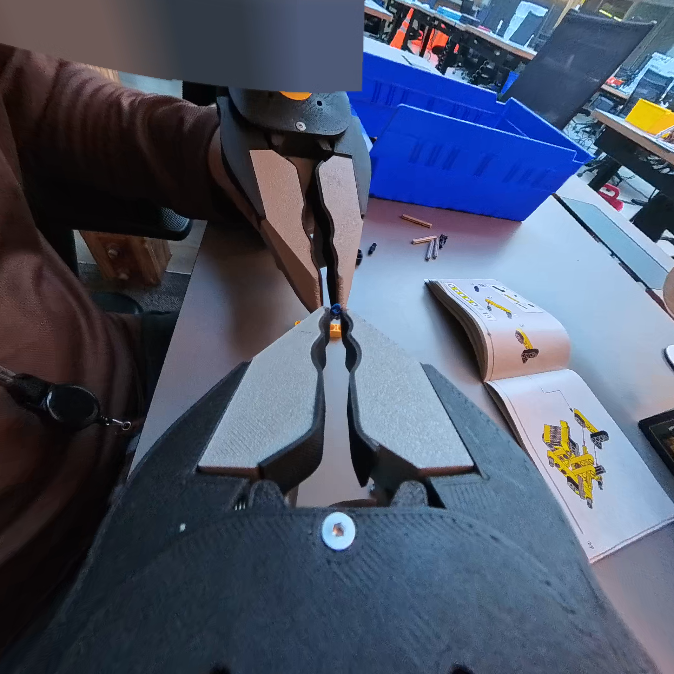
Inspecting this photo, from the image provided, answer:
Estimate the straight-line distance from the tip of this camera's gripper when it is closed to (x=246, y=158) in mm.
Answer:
99

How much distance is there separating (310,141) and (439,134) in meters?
0.211

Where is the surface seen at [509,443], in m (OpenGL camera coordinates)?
(0.043, -0.026, -0.070)

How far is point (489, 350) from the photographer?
0.741 ft

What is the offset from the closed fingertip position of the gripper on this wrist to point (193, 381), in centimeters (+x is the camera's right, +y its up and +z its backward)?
(-8.9, -4.2, -2.2)

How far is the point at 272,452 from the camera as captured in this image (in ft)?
0.220

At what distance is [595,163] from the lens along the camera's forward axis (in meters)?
3.527

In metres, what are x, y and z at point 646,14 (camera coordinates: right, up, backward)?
(4.657, 4.842, -4.251)

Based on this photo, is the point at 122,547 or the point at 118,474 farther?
the point at 118,474

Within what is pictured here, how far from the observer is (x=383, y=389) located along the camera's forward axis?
0.281ft

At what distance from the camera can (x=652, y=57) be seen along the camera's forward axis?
12.024 ft

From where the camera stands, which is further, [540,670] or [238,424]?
[238,424]

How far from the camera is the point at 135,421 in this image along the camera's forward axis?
26.0 centimetres

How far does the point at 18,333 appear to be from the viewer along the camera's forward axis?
0.607ft

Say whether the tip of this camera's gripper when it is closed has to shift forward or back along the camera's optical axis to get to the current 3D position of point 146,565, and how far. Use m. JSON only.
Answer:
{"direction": "back", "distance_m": 0.107}

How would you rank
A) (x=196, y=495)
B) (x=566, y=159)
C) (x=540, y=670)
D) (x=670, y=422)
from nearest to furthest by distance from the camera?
(x=540, y=670) → (x=196, y=495) → (x=670, y=422) → (x=566, y=159)

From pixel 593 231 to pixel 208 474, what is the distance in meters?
0.678

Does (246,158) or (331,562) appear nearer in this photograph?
(331,562)

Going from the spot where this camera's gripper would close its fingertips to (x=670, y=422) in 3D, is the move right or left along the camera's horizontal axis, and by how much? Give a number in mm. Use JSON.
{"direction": "right", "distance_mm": 266}

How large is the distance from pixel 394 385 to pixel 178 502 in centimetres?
6.1

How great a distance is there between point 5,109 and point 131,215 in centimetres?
11.4

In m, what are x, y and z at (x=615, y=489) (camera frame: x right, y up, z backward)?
(0.196, -0.107, -0.199)

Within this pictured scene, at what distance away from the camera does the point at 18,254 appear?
0.666 ft

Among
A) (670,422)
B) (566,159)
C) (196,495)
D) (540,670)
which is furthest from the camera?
(566,159)

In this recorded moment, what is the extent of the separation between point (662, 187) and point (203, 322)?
2249mm

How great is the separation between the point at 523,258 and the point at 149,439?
441 millimetres

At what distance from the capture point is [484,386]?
0.230 meters
